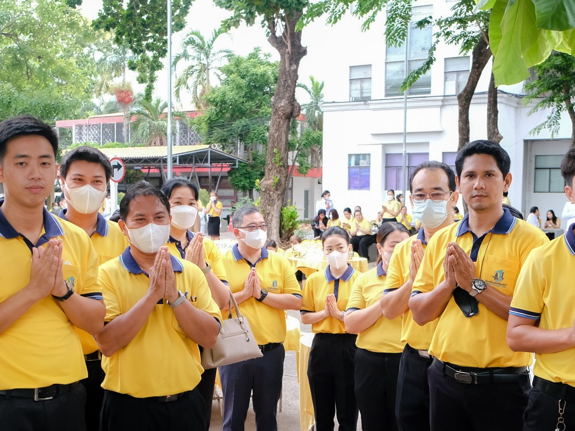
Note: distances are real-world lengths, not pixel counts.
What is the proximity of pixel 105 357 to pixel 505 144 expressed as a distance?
30.9 metres

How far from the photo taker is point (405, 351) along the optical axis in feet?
14.5

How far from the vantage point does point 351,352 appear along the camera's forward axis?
584cm

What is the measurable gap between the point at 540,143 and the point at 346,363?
29884 mm

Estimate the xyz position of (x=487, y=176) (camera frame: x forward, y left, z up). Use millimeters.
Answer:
(3874, -955, 183)

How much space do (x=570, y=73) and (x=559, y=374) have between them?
1135 centimetres

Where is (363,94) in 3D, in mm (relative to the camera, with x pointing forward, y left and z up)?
(33472, -3110, 4948)

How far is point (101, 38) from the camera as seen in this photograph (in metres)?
34.6

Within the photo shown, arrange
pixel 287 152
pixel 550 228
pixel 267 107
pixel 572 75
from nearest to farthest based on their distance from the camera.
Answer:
pixel 572 75
pixel 287 152
pixel 550 228
pixel 267 107

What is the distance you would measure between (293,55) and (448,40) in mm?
5233

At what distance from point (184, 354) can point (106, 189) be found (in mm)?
1283

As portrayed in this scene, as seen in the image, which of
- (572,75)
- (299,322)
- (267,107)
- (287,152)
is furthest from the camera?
(267,107)

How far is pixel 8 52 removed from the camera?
25.6 meters

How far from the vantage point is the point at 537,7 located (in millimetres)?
1638

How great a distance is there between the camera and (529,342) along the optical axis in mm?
3380

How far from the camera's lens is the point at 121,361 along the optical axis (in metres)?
3.53

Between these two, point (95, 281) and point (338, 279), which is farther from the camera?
point (338, 279)

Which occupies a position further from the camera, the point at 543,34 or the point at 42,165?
the point at 42,165

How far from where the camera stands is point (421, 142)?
32371mm

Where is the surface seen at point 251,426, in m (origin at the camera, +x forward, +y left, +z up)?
(7.51, 0.34, -2.02)

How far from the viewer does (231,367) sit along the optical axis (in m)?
5.71

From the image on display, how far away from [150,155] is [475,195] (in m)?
31.3

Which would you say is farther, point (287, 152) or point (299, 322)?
point (287, 152)
